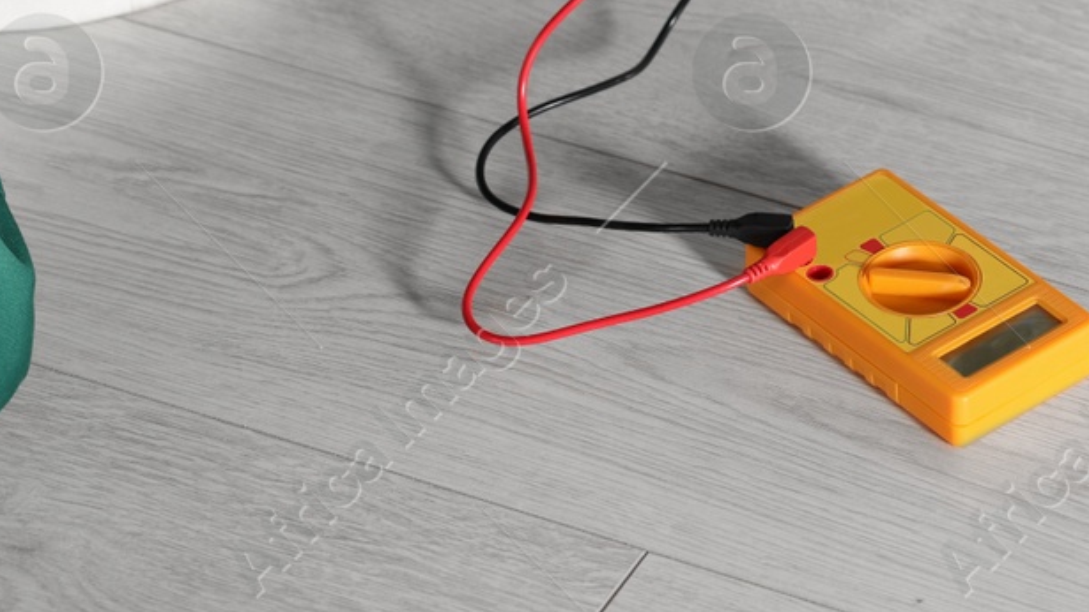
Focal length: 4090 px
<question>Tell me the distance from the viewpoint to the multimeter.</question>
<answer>~1.43 m</answer>
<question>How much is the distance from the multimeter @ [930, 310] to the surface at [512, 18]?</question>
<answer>~0.24 m</answer>
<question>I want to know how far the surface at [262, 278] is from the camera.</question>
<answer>~1.46 m</answer>
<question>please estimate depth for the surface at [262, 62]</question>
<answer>~1.56 m</answer>
